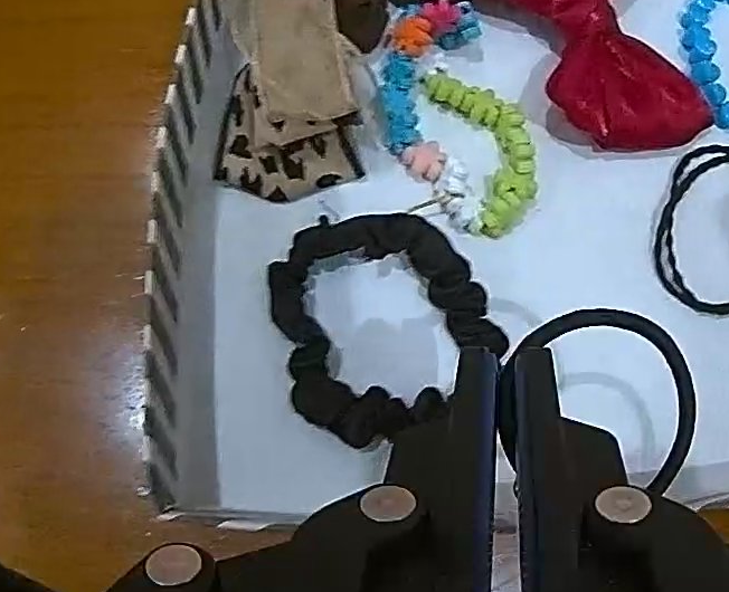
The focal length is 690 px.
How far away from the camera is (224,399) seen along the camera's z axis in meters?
0.188

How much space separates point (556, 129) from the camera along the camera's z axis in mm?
215

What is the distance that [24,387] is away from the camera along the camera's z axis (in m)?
0.189

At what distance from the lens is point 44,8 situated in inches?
8.72

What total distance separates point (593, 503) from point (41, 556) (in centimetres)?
16.6

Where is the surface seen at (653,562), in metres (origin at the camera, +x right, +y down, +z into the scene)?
(0.031, 0.031, 0.069)

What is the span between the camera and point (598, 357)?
19.6 cm

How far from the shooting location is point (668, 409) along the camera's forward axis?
19.3cm

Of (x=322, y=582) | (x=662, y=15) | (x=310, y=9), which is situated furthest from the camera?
(x=662, y=15)

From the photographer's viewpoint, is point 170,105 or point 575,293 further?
point 575,293

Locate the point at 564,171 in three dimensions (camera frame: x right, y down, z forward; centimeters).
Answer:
(6.4, -4.0, 21.1)

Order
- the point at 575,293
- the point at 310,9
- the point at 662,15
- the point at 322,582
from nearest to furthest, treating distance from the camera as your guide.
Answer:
the point at 322,582 < the point at 310,9 < the point at 575,293 < the point at 662,15

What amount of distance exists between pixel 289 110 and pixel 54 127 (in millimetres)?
92

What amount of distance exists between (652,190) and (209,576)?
0.189 m

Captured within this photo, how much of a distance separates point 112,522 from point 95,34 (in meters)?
0.160

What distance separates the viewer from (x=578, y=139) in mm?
214

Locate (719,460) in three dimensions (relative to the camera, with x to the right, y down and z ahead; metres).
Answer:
(0.107, 0.055, 0.189)

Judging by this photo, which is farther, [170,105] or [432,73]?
[432,73]

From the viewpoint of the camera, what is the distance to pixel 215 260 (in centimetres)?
19.7

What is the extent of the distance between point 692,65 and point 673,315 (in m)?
0.097

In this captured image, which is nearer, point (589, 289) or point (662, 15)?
point (589, 289)

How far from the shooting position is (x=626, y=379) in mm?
195

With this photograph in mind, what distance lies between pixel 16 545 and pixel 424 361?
0.136m
